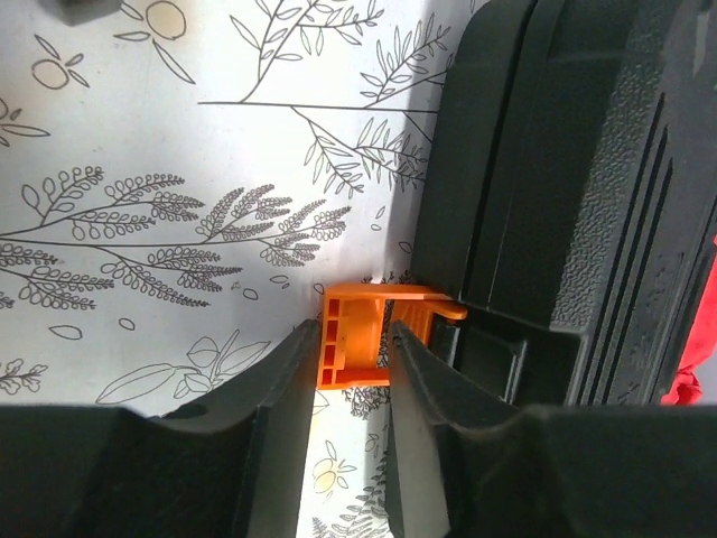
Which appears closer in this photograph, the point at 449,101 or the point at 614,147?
the point at 614,147

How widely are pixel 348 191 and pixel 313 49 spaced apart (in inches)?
1.68

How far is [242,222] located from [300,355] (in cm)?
4.2

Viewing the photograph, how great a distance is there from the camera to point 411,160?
156 millimetres

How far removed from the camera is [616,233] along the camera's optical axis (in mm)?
118

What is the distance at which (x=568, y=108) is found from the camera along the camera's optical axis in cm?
11.3

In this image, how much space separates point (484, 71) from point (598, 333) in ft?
0.289

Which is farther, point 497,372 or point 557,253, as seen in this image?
point 497,372

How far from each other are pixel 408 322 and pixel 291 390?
0.076 metres

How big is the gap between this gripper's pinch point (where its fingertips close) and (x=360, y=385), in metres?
0.022

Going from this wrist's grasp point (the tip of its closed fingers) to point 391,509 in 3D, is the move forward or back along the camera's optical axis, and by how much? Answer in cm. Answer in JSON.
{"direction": "forward", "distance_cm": 5.1}

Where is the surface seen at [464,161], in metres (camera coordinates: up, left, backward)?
(0.037, -0.033, -0.141)

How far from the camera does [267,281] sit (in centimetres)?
13.4

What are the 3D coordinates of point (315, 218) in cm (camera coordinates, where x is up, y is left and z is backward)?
(1.8, 1.5, -13.8)

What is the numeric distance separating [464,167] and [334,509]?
0.492 feet

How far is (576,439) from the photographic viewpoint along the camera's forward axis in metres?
0.033

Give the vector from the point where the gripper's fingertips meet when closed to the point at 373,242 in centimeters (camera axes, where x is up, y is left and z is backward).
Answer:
(3.0, -0.8, -0.7)

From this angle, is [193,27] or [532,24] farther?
[532,24]

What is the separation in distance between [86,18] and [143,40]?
0.011 m

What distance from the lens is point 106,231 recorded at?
0.103 metres

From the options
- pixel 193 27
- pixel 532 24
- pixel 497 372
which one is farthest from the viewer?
pixel 497 372

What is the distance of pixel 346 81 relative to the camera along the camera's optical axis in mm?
131

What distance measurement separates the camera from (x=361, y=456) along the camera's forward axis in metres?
0.187

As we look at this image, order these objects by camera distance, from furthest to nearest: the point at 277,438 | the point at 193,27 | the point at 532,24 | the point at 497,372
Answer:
1. the point at 497,372
2. the point at 532,24
3. the point at 193,27
4. the point at 277,438

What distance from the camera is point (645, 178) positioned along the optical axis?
119 millimetres

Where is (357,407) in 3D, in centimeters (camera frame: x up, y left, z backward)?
(-5.4, 0.2, -17.7)

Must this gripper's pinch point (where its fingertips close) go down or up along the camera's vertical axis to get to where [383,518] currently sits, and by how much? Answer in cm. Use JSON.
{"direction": "down", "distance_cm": 10.0}
